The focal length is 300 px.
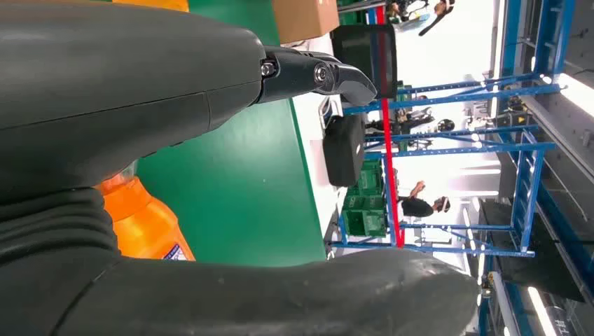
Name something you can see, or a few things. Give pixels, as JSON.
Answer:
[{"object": "orange bottle", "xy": [143, 224]}]

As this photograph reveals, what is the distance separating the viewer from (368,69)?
1.473 m
